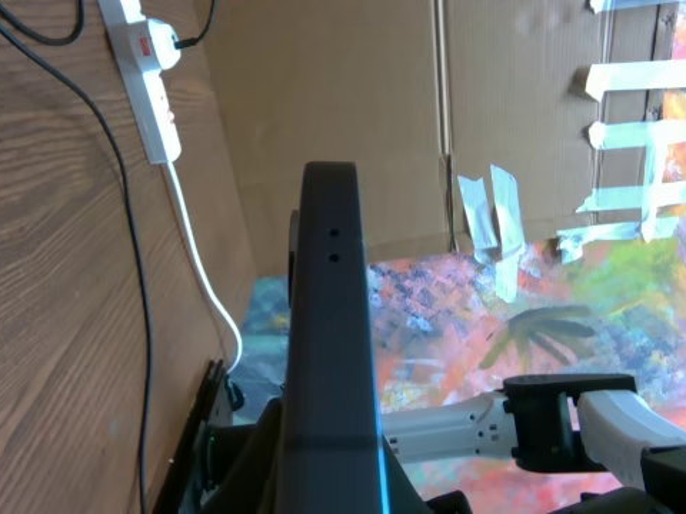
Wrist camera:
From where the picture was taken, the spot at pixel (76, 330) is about 35.5 centimeters away.
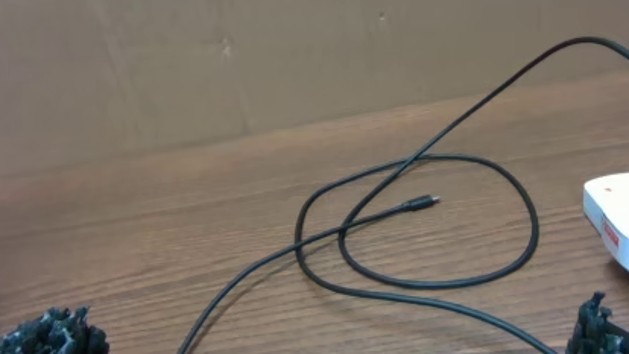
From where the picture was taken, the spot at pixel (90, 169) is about 67.2 centimeters away.
